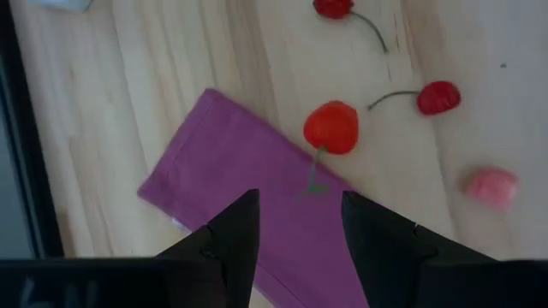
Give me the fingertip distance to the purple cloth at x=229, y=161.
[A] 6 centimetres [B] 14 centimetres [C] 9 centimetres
[B]
